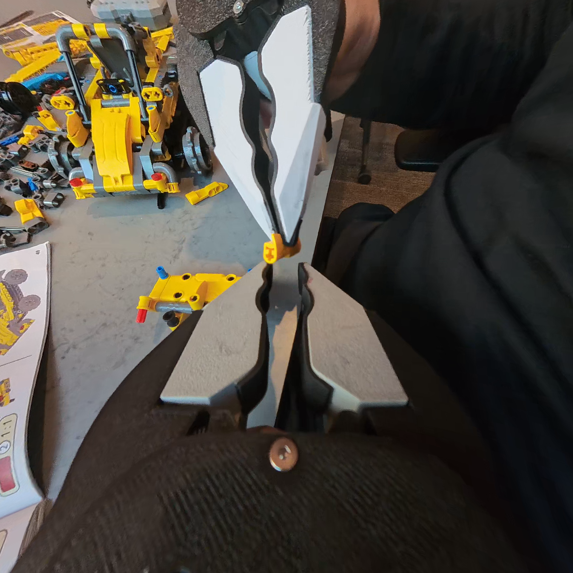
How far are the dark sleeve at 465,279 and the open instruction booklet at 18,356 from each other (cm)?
~26.9cm
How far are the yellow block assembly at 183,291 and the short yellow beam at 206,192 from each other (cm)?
~10.7cm
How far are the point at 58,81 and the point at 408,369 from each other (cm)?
~49.7cm
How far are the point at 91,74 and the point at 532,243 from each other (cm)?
~35.3cm
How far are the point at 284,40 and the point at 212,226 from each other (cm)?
~13.3cm
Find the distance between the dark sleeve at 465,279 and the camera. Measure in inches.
~4.6in
